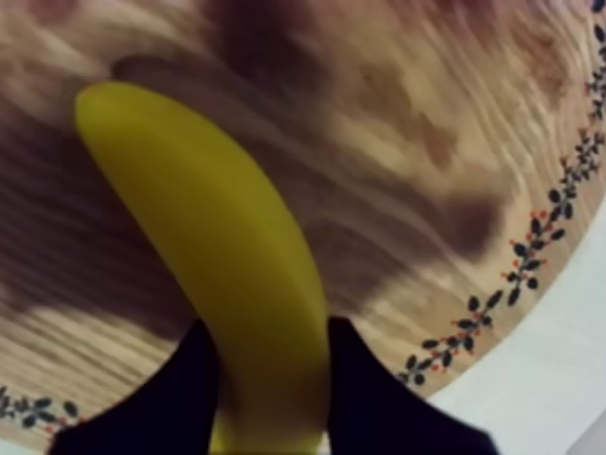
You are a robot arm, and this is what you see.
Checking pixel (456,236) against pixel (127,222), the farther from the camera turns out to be pixel (456,236).
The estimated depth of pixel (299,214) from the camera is 5 inches.
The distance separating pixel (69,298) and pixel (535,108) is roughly 6 inches.
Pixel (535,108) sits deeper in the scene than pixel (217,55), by 1 inch.
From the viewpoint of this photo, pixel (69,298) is 5 inches away.
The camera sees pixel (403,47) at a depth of 5 inches.
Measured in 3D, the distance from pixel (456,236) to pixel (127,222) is 4 inches.
